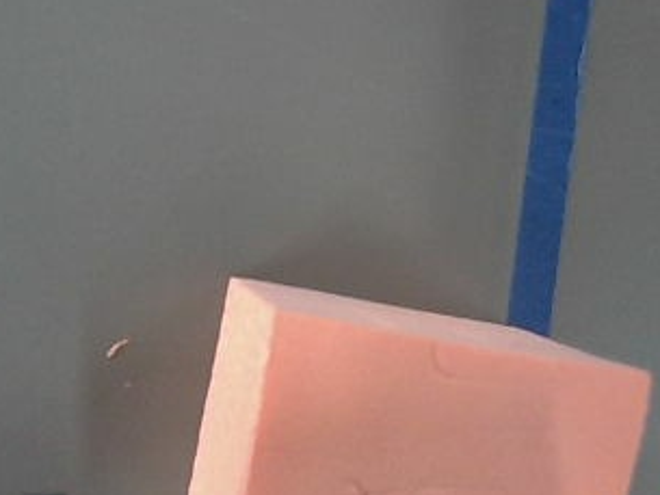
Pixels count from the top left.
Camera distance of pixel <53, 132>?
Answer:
around 0.196 m
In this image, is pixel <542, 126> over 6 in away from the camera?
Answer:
yes
